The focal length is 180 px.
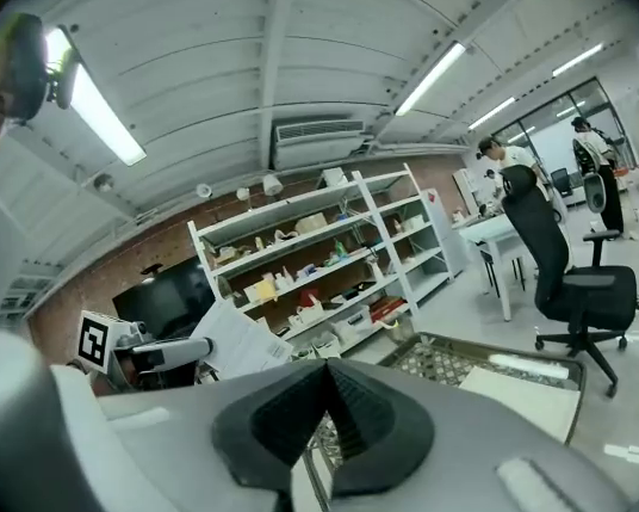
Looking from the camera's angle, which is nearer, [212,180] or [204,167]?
[204,167]

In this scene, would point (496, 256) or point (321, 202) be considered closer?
point (496, 256)

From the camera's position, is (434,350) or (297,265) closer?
(434,350)

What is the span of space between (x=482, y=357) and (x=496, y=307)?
152.7cm

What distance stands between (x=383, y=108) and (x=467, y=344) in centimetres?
283.5

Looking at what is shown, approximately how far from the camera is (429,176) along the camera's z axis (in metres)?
3.375

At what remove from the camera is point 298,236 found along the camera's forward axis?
1.784 metres

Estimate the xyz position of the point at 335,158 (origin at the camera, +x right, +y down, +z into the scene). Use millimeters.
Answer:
(234, -1515, 2610)

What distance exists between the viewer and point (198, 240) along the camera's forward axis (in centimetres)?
152.5

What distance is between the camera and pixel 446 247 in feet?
7.816

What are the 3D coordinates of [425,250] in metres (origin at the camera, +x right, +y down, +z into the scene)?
(1.683, -0.114, 2.611)

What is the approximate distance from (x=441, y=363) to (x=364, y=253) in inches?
61.18

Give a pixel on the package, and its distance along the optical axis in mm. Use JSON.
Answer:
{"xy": [231, 340], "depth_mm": 218}

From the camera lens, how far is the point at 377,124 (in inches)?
96.98

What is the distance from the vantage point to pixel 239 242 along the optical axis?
7.069ft

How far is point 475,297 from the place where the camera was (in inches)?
63.33

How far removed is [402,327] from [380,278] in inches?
24.81

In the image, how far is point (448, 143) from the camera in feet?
12.251
